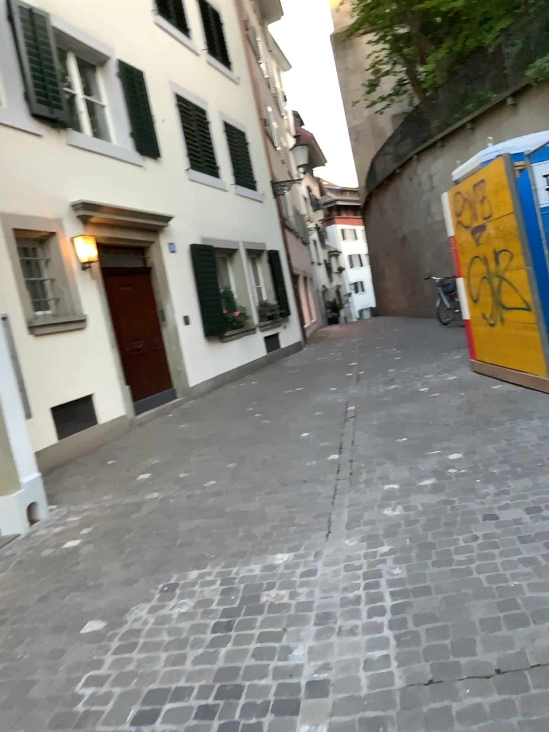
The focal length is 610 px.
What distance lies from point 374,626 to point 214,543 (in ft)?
4.55

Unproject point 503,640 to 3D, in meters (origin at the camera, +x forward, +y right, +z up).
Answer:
(2.13, 0.80, -0.99)

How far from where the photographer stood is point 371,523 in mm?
3424

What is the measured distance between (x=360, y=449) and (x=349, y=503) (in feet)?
3.97

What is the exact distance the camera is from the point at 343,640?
93.0 inches

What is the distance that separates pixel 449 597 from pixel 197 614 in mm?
1115

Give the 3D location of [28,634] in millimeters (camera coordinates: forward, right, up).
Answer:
(2877, -1149, -1301)

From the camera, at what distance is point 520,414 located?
16.1 feet

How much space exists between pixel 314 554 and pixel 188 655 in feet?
2.99

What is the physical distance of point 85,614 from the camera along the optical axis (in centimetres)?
297

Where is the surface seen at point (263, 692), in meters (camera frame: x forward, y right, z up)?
(2.16, -0.04, -1.18)

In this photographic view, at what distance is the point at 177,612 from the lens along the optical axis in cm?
284

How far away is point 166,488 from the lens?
15.8 ft

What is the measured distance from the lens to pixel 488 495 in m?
3.41

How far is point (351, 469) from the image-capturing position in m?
4.52

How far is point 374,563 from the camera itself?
293 centimetres
